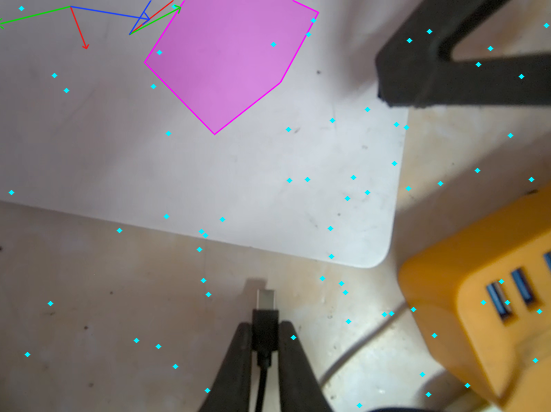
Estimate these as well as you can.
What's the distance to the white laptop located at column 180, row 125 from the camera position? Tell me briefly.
About 89 millimetres from the camera.

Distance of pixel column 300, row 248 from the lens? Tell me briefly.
That's 91 millimetres.

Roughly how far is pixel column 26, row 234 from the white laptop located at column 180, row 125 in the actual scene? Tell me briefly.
My estimate is 82 millimetres.

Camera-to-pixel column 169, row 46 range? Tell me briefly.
The depth is 89 millimetres.

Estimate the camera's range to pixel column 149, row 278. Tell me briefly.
Somewhere near 99 millimetres.

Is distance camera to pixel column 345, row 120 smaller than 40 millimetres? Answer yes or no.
no

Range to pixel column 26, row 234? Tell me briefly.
Close to 95 millimetres.

